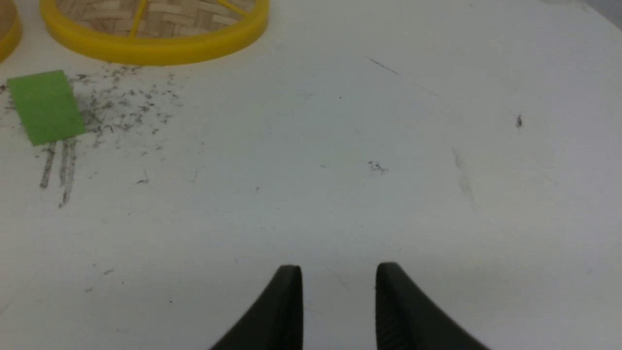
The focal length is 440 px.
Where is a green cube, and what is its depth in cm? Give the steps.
Position in the image: (42, 93)
Opposite edges: (36, 74), (57, 140)
Apparent size = sqrt((57 - 36)^2 + (140 - 74)^2) = 69 px
Real size: about 4.5 cm
Distance from the camera = focal length * real size / apparent size = 440 * 4.5 / 69 = 28.7 cm
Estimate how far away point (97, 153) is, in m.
0.300
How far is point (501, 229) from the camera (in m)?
0.284
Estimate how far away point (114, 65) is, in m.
0.380
